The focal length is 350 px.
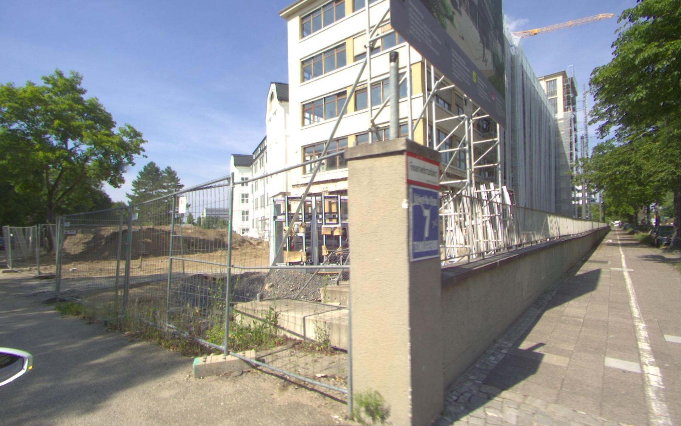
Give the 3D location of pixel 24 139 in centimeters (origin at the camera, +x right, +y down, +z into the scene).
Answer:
(-2133, -520, 2349)

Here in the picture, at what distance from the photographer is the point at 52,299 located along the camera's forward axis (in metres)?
8.18

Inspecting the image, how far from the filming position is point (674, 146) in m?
16.3

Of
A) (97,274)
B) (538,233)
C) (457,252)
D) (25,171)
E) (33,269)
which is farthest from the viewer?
(25,171)

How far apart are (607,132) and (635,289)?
18052 mm

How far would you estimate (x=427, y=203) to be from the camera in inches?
96.8

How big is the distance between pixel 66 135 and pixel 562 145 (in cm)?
7180

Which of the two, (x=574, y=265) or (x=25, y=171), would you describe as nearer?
(x=574, y=265)

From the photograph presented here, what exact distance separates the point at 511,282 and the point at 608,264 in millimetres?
10954

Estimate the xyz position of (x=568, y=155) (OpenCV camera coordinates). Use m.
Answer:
(44.46, -12.00, 68.05)

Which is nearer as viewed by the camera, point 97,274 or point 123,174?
point 97,274

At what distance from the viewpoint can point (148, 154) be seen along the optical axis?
2474 centimetres

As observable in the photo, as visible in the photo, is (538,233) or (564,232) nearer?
(538,233)

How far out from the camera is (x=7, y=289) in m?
10.3

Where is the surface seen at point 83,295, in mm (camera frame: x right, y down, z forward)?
(-6257, 1774, 8449)

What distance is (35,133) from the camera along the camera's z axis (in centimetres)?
2317

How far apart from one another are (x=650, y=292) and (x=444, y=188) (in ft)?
25.5

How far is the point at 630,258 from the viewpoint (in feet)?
50.4

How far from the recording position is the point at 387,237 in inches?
92.5

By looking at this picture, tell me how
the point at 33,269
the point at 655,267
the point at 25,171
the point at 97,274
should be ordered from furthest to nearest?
the point at 25,171 > the point at 33,269 > the point at 97,274 > the point at 655,267

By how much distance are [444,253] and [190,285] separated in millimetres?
7808

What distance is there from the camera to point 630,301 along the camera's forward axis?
21.9ft

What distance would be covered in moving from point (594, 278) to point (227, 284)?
33.2 ft
